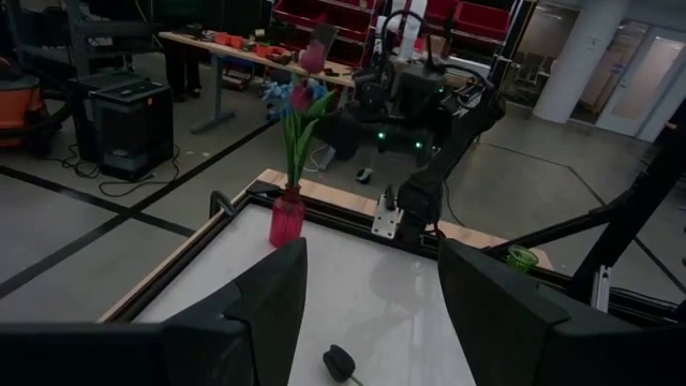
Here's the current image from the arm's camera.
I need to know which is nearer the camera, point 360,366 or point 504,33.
point 360,366
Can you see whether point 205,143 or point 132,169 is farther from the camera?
point 205,143
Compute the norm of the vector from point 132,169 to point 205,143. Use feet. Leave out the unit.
2.7
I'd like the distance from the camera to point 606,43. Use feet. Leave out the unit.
15.8
